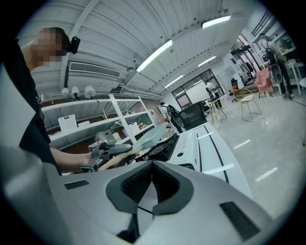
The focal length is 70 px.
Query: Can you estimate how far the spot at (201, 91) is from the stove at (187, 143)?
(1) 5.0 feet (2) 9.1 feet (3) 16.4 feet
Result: 3
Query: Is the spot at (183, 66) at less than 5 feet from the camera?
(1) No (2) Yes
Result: 1
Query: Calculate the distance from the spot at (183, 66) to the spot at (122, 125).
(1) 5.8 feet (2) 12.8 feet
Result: 2
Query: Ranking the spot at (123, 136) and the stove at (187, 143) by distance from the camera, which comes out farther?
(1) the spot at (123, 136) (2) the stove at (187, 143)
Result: 1
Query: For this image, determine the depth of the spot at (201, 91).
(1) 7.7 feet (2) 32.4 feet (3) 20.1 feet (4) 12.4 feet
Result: 4
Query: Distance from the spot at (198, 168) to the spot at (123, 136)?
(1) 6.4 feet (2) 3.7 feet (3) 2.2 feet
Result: 1
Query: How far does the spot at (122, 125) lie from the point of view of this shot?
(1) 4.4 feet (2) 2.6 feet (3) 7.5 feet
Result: 1
